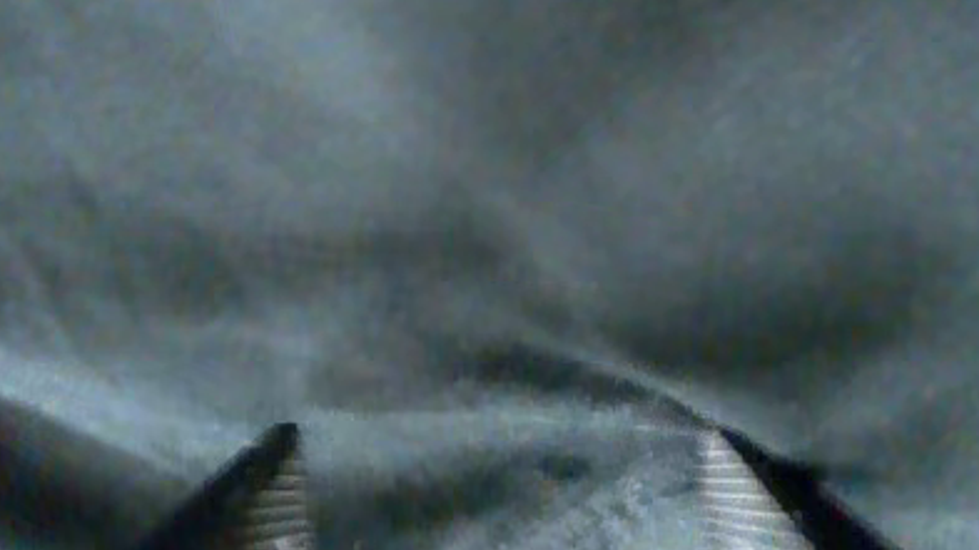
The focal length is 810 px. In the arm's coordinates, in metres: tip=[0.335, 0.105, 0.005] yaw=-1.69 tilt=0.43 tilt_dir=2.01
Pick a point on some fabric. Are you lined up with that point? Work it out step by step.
Fabric: pixel (487, 98)
Where the gripper would land: (546, 414)
Gap right in the picture: about -0.009 m
Gap up in the picture: about 0.041 m
Picture right, in the arm's axes = (cos(yaw), sin(yaw)) = (cos(-1.69), sin(-1.69)) = (-0.119, -0.993)
Picture up, in the arm's axes = (-sin(yaw), cos(yaw)) = (0.993, -0.119)
Move = gap right * picture right + gap up * picture up = -0.009 * (-0.119, -0.993) + 0.041 * (0.993, -0.119) = (0.042, 0.004) m
Target = tip + move = (0.335, 0.105) + (0.042, 0.004) = (0.377, 0.109) m
Length of the move = sqrt(0.042^2 + 0.004^2) = 0.042 m
Lined up (within 0.02 m)? 0.042 >= 0.02, so no
